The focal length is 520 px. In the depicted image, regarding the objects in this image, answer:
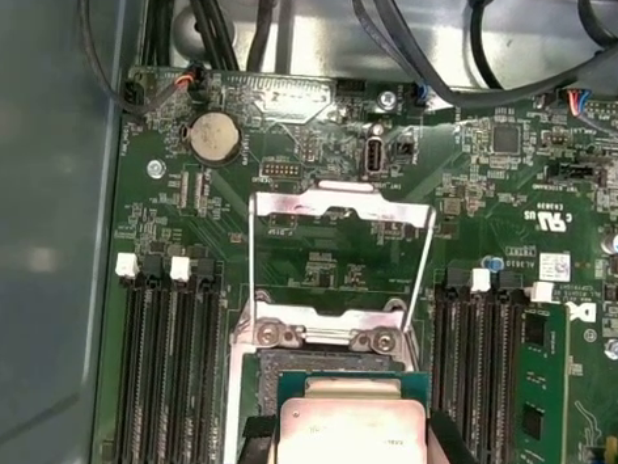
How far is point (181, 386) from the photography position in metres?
0.21

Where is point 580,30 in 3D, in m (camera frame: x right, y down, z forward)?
(0.127, -0.094, 0.236)

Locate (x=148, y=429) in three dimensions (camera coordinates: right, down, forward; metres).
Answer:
(-0.063, 0.078, 0.207)

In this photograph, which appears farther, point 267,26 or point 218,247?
point 267,26

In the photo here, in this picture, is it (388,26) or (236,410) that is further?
(236,410)

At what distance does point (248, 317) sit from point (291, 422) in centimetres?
6.6

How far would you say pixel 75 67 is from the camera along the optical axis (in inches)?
7.01

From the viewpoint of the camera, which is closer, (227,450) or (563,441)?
(563,441)

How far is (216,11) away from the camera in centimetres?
23.1

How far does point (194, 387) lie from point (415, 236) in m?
0.11

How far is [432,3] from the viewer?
23.7cm

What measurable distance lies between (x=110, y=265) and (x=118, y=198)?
28mm

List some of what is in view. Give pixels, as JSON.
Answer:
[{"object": "cpu cover", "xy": [343, 203]}]

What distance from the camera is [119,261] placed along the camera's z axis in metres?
0.20

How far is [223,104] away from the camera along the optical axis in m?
0.22

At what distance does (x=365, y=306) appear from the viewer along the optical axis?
213 millimetres

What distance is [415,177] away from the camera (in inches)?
8.56

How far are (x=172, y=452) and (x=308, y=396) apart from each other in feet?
0.28
